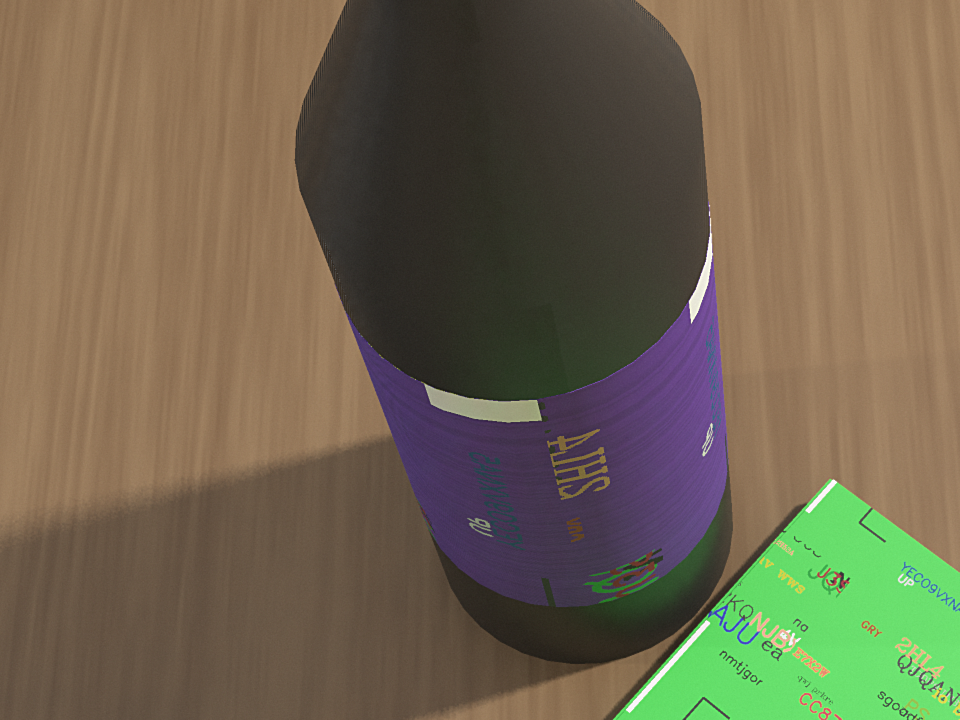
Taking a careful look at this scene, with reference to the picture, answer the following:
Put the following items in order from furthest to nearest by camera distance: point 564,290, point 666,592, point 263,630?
point 263,630 → point 666,592 → point 564,290

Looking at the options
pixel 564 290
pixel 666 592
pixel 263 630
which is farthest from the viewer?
pixel 263 630

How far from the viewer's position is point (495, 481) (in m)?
0.476

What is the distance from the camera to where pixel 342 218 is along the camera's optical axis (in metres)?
0.411

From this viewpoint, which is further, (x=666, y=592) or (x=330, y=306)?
(x=330, y=306)

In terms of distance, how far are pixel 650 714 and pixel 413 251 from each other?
7.43 inches

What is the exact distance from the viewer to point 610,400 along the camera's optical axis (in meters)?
0.448

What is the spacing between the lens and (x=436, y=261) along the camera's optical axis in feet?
1.321

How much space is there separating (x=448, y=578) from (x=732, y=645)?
0.240ft

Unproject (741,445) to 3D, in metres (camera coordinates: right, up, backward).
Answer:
(0.068, -0.022, -0.594)

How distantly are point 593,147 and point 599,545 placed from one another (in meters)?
0.137

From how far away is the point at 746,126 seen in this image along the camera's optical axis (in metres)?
0.637

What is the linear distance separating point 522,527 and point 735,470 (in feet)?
0.362

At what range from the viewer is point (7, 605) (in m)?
0.600

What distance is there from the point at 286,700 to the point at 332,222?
0.199m

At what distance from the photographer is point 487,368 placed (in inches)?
16.85

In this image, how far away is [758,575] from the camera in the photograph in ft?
1.851

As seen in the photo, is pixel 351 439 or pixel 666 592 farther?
pixel 351 439

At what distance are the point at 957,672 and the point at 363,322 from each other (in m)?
0.191

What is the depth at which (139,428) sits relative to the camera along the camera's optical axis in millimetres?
618

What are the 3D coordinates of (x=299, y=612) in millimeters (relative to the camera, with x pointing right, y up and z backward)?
(-46, -65, -588)

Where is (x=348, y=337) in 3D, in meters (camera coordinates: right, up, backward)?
(-0.036, 0.006, -0.623)

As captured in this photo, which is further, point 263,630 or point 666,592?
point 263,630
